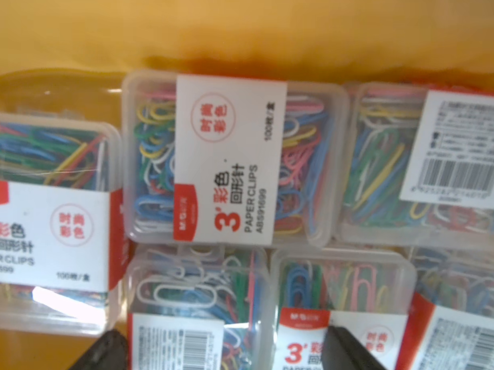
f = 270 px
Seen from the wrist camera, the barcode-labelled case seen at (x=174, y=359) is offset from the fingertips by 2 cm left.
